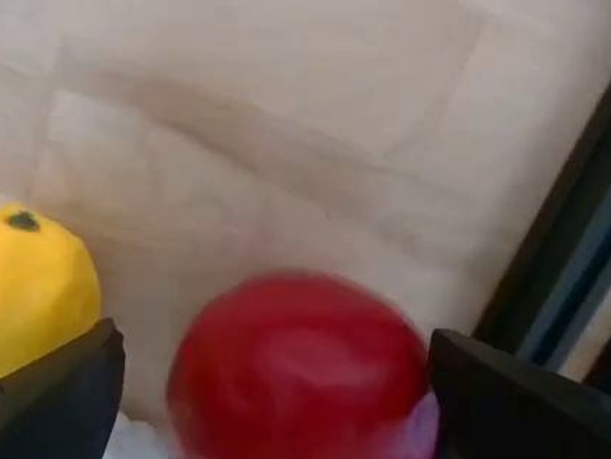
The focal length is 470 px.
1. Give the along-axis distance from the fingertip plane to the black frame rail near [587, 218]. In millimeters, please.
42 mm along the approach axis.
2. Is the target, the black frame rail near [587, 218], left or right of where the fingers are?
Should be right.
